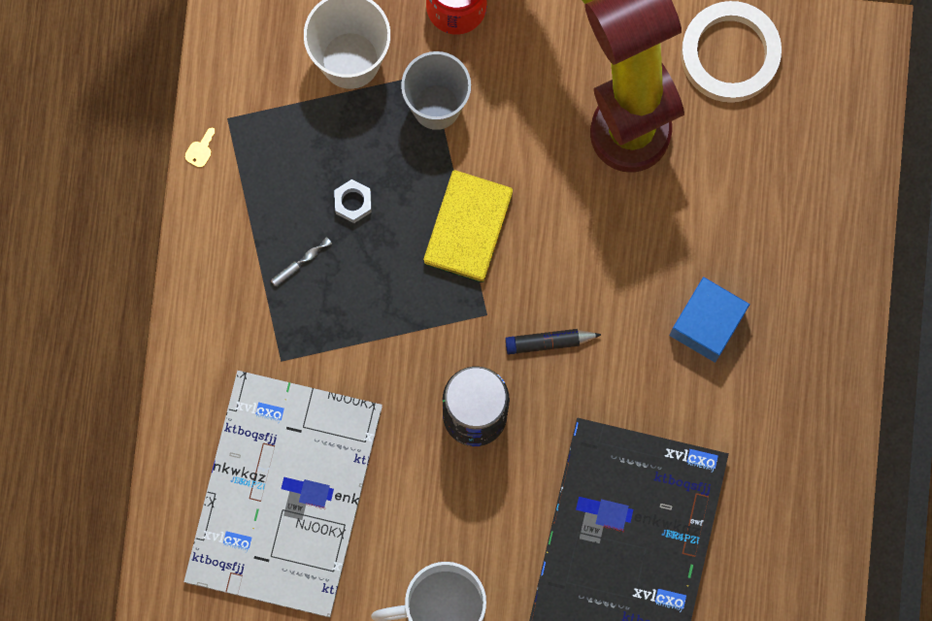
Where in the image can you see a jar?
(475, 406)

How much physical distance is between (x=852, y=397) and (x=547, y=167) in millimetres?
413

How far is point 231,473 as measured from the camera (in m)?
3.26

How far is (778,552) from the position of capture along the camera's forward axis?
3260 mm

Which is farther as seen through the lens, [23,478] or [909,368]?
[23,478]

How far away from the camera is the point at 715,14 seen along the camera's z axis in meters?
3.33

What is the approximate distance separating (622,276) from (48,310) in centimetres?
98.9

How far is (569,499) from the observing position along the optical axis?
324.5cm

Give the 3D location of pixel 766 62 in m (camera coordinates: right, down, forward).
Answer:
(0.326, -0.269, 3.319)

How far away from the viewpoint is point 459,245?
3.29 m

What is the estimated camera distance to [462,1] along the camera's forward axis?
10.643 ft

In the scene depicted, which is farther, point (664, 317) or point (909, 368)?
point (664, 317)

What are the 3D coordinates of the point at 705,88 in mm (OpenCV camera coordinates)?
(259, -240, 3314)

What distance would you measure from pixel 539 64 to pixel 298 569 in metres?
0.61

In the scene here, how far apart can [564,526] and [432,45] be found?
1.798 ft

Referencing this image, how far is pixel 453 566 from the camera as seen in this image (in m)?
3.16

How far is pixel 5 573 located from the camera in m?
3.94

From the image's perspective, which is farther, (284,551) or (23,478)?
(23,478)
